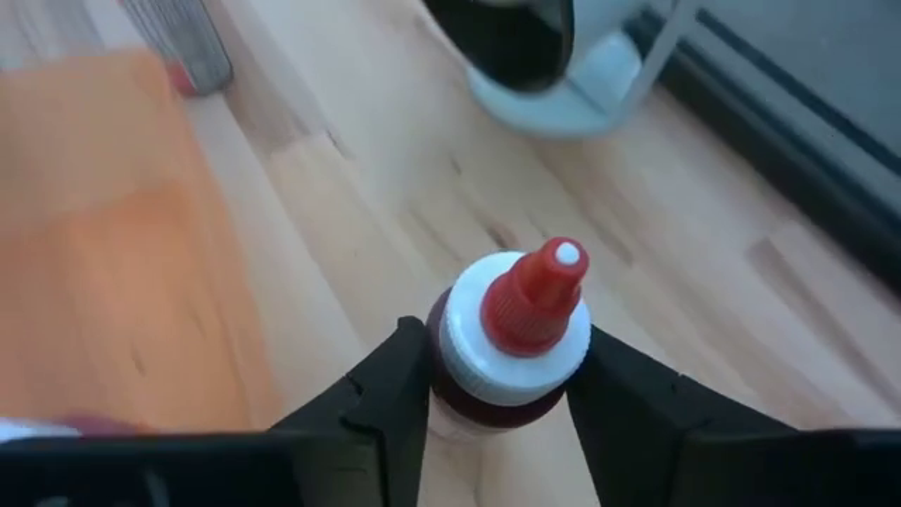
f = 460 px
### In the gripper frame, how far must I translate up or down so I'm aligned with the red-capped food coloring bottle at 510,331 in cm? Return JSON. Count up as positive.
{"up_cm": 1.5}

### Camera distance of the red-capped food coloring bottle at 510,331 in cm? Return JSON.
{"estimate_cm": 7.9}

